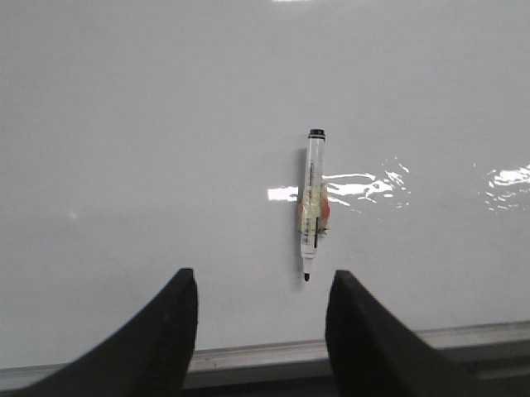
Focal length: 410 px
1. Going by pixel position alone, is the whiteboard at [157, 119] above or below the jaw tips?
above
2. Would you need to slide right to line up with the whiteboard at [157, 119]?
no
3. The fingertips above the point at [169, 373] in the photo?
yes
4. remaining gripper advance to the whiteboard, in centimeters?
28
